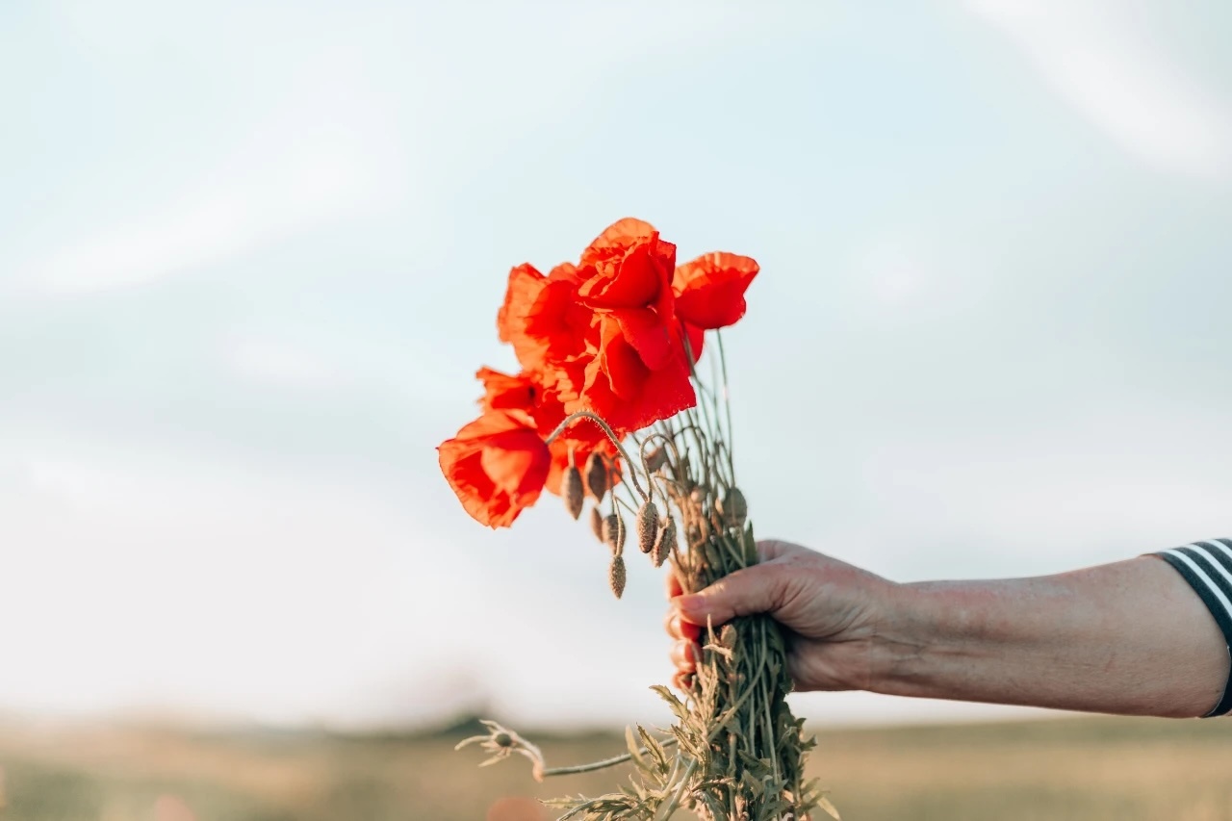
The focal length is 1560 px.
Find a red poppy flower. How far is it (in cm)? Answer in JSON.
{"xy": [547, 422], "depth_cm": 79.4}
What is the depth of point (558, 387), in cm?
78.4
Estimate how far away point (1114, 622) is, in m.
0.907
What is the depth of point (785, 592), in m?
0.840
